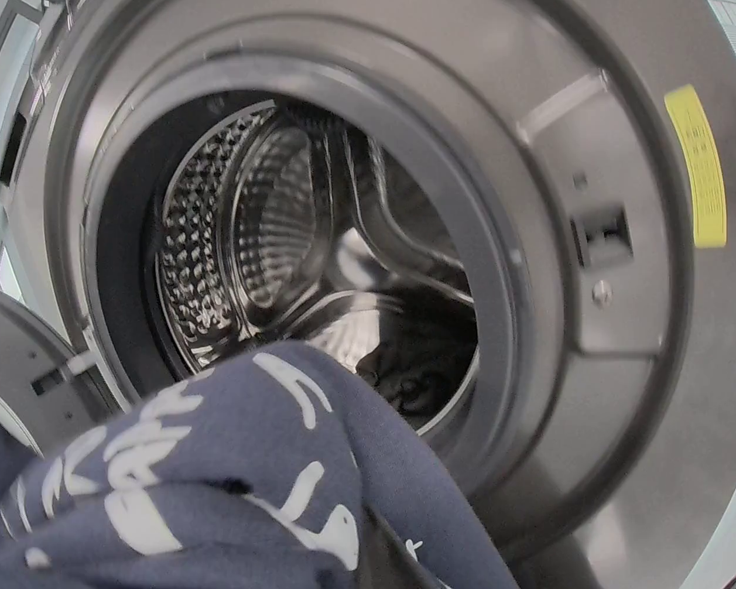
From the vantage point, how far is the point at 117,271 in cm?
20.5

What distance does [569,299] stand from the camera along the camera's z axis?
11.3 centimetres

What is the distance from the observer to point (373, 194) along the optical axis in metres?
0.403

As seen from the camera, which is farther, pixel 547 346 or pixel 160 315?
pixel 160 315

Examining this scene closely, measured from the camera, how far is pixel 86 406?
0.650ft

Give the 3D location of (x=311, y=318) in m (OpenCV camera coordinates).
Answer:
(-0.091, 0.038, 0.486)

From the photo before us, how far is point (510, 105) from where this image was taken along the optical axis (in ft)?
0.335

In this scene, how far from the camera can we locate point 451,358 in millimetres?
326

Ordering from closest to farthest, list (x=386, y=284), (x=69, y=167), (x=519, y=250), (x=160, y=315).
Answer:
1. (x=519, y=250)
2. (x=69, y=167)
3. (x=160, y=315)
4. (x=386, y=284)

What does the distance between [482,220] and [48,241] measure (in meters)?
0.368

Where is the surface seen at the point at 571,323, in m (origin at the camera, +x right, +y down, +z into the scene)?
(0.084, 0.010, 0.115)

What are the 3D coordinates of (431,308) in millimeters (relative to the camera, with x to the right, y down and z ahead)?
(89, 19, 425)

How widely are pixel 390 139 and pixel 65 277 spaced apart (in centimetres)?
32.4

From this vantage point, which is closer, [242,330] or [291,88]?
[291,88]

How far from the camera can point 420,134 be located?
4.41 inches

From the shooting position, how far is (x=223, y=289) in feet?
1.626

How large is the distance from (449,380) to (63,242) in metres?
0.411

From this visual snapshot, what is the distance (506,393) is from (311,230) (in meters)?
0.378

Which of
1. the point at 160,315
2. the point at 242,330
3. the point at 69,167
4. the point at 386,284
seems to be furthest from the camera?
the point at 242,330

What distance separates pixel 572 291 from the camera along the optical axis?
0.112 meters

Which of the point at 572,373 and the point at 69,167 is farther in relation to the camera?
the point at 69,167

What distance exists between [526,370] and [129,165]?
0.260 metres

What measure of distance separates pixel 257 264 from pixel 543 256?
471mm
